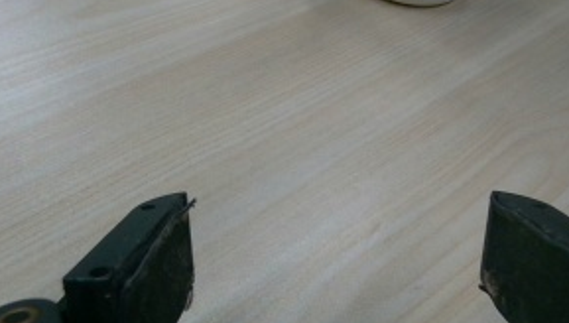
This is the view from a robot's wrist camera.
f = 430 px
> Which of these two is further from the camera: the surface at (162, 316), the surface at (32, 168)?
the surface at (32, 168)
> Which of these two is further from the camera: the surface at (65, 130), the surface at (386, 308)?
the surface at (65, 130)
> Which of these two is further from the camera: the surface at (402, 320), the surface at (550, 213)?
the surface at (402, 320)
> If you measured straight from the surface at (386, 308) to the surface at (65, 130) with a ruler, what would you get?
~12.7 centimetres
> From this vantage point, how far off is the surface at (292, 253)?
~13.4 centimetres
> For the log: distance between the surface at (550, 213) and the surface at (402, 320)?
~5.8 centimetres
